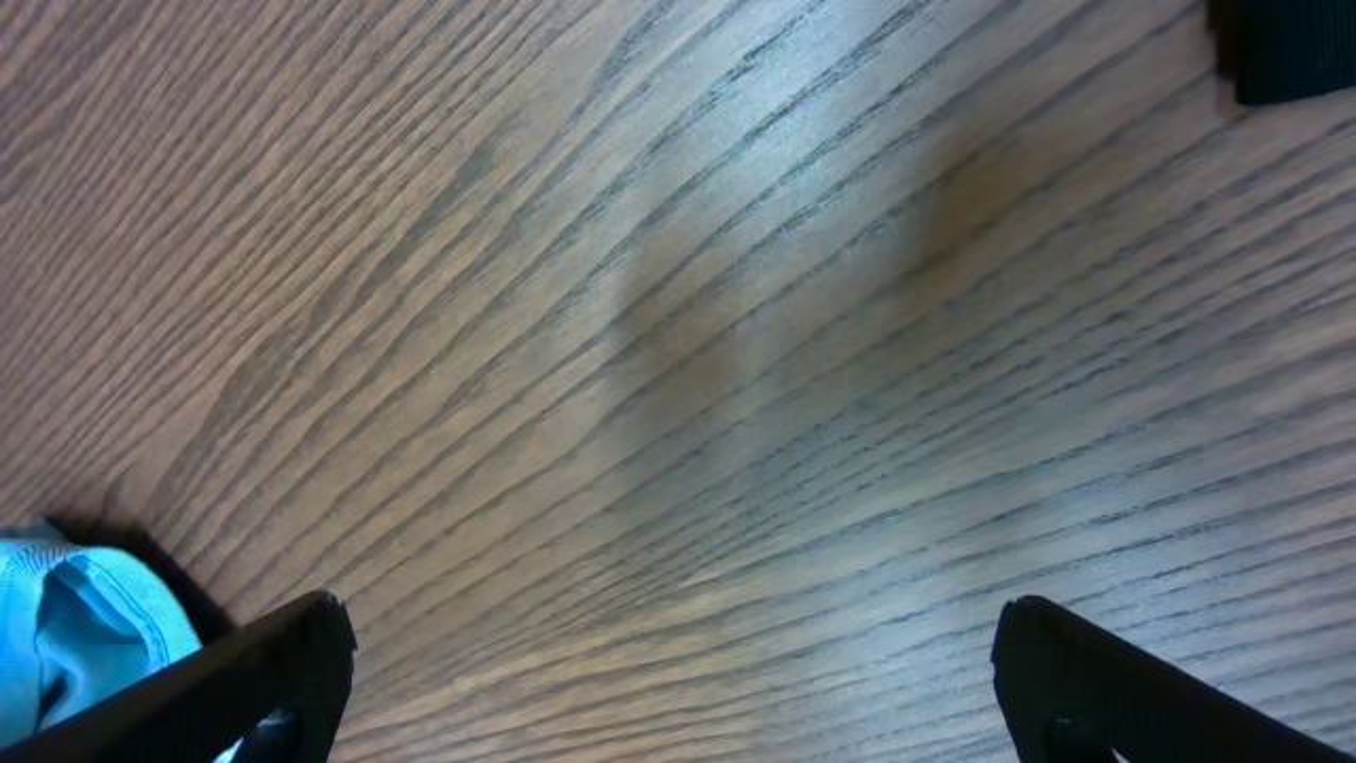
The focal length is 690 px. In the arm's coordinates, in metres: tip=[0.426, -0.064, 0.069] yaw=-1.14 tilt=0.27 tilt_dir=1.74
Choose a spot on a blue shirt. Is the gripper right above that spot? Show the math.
Blue shirt: at (77, 624)
Where the gripper would land: (754, 418)
Gap right in the picture ≈ -0.232 m
Gap up in the picture ≈ -0.100 m
Picture right, in the arm's axes = (cos(yaw), sin(yaw)) = (cos(-1.14), sin(-1.14)) = (0.418, -0.909)
Picture up, in the arm's axes = (-sin(yaw), cos(yaw)) = (0.909, 0.418)
Move = gap right × picture right + gap up × picture up = -0.232 × (0.418, -0.909) + (-0.100) × (0.909, 0.418) = (-0.188, 0.169) m
New position = tip + move = (0.426, -0.064) + (-0.188, 0.169) = (0.238, 0.105) m
Length of the move = √((-0.188)² + 0.169²) = 0.253 m
Lined up (within 0.02 m)? 0.253 ≥ 0.02, so no
